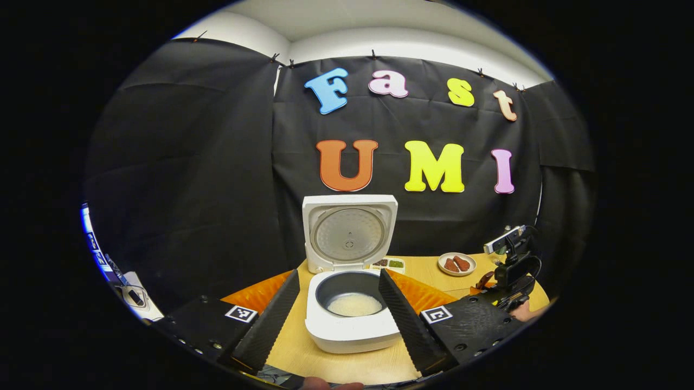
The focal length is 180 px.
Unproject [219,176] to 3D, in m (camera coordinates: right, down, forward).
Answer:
(-0.560, -0.102, 0.612)

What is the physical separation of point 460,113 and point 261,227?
4.309ft

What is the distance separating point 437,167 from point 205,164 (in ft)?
3.646

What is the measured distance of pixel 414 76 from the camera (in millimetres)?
705

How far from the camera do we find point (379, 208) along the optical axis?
0.414 metres

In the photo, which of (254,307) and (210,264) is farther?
(210,264)

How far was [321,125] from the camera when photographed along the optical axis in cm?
85.7

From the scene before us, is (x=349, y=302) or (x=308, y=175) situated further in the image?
(x=308, y=175)

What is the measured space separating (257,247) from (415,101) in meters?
1.240

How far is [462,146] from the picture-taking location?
2.473 feet

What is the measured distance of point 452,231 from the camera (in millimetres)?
821

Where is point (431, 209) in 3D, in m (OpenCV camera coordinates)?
(0.455, 0.073, 0.838)

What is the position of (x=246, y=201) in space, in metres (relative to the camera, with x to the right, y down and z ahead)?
(-0.487, 0.022, 0.748)

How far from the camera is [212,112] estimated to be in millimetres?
504

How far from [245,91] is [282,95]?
0.253 metres

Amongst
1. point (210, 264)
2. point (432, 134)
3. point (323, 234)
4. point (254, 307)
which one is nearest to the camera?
point (254, 307)

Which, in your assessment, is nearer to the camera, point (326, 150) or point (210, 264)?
point (210, 264)

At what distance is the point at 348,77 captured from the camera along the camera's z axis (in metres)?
0.777

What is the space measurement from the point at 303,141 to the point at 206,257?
0.834m

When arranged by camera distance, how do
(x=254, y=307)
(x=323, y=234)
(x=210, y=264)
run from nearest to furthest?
(x=254, y=307), (x=323, y=234), (x=210, y=264)

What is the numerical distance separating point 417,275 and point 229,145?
1.051 meters

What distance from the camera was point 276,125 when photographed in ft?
2.789

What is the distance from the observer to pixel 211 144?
0.551m
